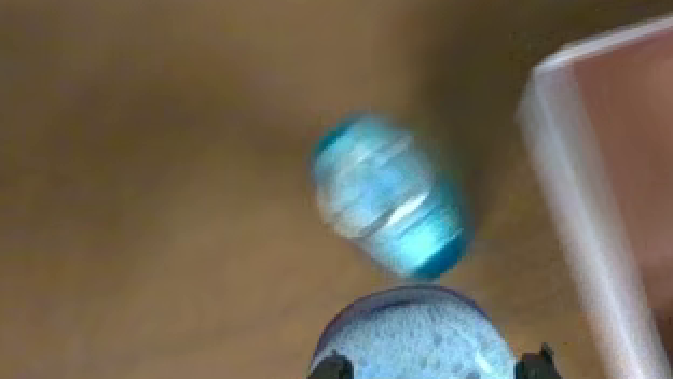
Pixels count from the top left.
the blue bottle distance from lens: 10.6 in
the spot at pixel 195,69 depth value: 17.1 in
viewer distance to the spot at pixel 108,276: 17.0 in
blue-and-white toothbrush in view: no
